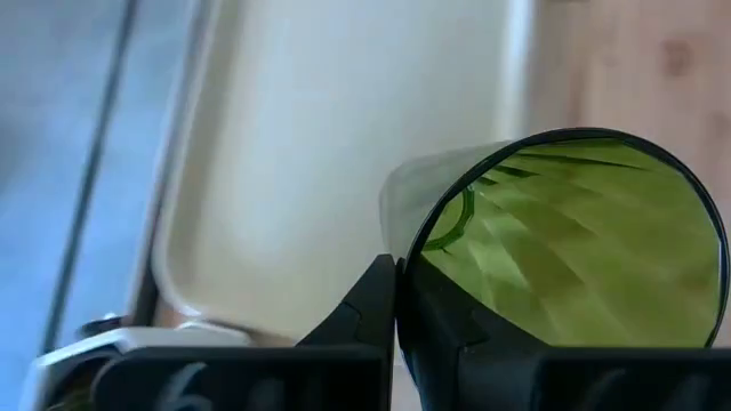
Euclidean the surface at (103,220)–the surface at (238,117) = 140.1 cm.
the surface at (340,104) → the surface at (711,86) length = 32.3 cm.
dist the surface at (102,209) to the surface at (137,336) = 153.3 cm.
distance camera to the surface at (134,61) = 157.2 cm.
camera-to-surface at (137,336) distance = 25.7 cm.
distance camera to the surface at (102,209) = 148.4 cm.
